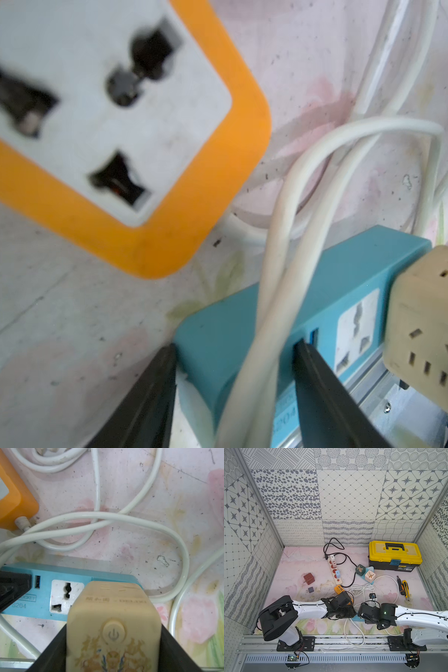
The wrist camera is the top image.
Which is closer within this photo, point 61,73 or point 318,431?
point 61,73

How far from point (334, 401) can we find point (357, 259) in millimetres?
80

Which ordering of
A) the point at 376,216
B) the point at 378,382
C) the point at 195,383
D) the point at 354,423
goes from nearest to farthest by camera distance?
1. the point at 354,423
2. the point at 195,383
3. the point at 376,216
4. the point at 378,382

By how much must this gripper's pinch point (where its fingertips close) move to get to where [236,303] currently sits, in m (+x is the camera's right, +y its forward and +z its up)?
(0.001, 0.009, 0.017)

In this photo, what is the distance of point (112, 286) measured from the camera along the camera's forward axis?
0.082 metres

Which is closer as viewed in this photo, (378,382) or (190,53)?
(190,53)

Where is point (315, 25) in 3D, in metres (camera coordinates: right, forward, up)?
(0.038, 0.100, 0.077)

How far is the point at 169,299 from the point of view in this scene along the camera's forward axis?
0.094 meters

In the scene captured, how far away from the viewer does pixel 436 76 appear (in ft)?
0.553

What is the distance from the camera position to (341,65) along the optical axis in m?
0.113

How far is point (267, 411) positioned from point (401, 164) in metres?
0.172

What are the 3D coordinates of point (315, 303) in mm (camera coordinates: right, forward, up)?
(37, 101, -30)

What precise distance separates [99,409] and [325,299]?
0.299 ft

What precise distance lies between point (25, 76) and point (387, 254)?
15.4 centimetres

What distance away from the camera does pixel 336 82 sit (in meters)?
0.114

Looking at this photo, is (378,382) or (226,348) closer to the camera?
(226,348)

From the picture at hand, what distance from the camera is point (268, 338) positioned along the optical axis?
67 mm

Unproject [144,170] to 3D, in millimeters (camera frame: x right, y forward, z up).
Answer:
(-15, 49, 10)

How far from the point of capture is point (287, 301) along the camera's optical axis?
70 mm

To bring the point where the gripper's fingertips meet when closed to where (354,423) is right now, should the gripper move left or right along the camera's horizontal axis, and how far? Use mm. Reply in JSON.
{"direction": "right", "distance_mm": 26}

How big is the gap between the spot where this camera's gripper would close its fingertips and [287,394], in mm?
22

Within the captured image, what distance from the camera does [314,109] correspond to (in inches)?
4.36

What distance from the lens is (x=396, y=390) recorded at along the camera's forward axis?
255 millimetres

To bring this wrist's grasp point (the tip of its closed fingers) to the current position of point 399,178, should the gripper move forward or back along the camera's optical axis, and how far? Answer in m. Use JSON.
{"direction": "forward", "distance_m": 0.076}

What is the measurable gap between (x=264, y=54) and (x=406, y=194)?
0.521 feet

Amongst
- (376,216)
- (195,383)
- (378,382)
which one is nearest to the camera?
(195,383)
